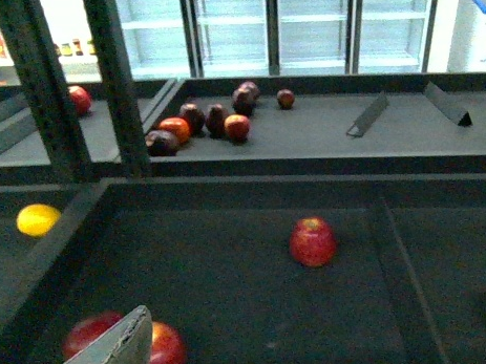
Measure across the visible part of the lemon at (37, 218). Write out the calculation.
Physical size ~ 6.7 cm
Opposite edges: (29, 235), (44, 205)
Size in pixels = sqrt((44 - 29)**2 + (235 - 205)**2) = 34 px
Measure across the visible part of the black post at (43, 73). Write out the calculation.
Physical size ~ 7.6 cm
Opposite edges: (21, 82), (60, 67)
Size in pixels = sqrt((60 - 21)**2 + (82 - 67)**2) = 42 px
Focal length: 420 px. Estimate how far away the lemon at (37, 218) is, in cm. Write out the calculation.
Distance from the camera = focal length * physical size / size in pixels = 420 * 6.7 / 34 = 82.8 cm
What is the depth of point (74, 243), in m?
0.738
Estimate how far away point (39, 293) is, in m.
0.635
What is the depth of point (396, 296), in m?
0.647
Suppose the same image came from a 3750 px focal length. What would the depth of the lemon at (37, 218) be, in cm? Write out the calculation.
Distance from the camera = focal length * physical size / size in pixels = 3750 * 6.7 / 34 = 739.0 cm
